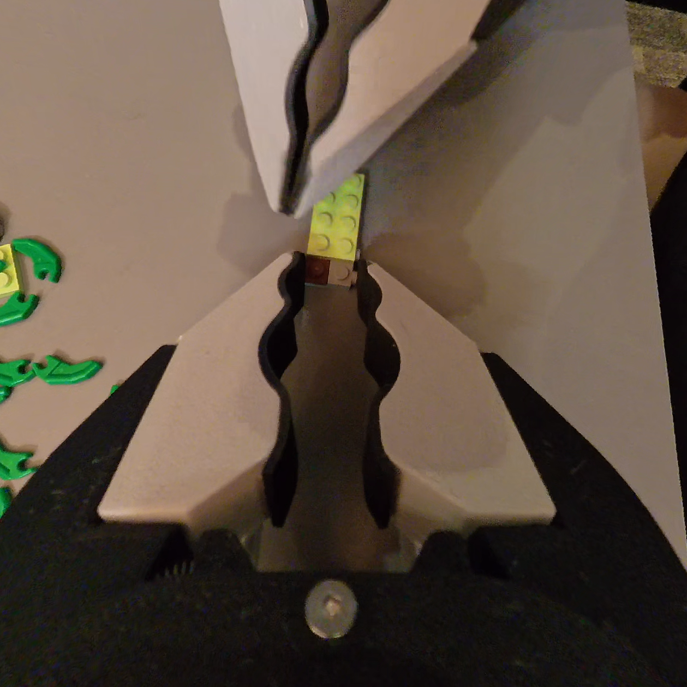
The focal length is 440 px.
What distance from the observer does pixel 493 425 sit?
80 mm

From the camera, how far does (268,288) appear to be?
115 millimetres

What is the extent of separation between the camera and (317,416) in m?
0.145

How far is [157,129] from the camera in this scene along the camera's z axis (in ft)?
0.502

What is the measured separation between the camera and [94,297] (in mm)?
142

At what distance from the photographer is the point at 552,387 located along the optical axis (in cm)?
15.6

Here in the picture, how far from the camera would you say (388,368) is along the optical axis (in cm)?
10.5

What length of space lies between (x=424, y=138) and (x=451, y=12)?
82 mm

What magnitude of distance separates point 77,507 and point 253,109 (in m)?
0.091

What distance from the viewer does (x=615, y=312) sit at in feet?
0.534

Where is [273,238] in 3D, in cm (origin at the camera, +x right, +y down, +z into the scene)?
(-2.5, -3.8, 15.2)

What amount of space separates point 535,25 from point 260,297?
0.573 ft

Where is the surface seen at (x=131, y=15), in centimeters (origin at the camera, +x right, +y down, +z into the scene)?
(-8.1, -12.7, 15.8)

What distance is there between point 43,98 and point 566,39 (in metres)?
0.209

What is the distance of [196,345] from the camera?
0.096 metres

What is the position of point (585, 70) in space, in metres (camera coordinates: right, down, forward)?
(0.102, -0.116, 0.178)
